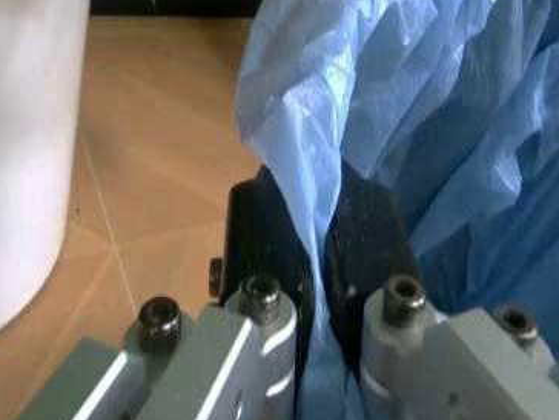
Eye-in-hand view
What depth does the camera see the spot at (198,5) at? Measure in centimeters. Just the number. 103.9
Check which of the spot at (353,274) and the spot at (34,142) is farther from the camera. spot at (34,142)
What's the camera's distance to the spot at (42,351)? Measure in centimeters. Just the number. 54.4
